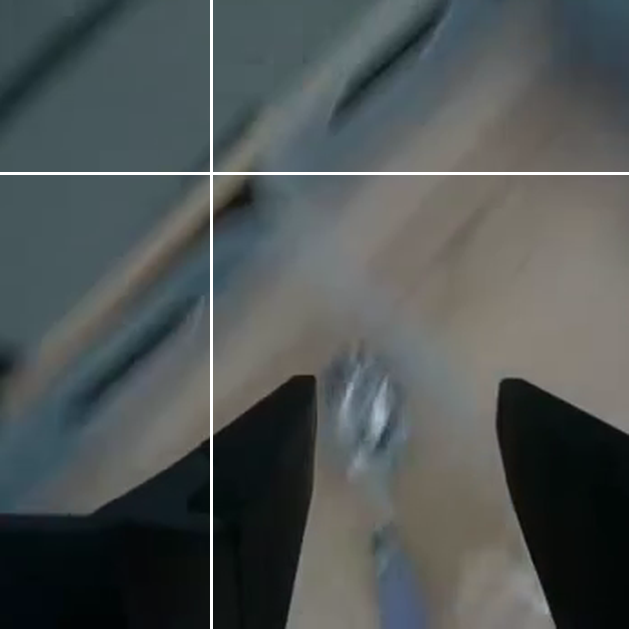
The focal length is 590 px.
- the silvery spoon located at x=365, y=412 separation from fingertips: 12.6 cm
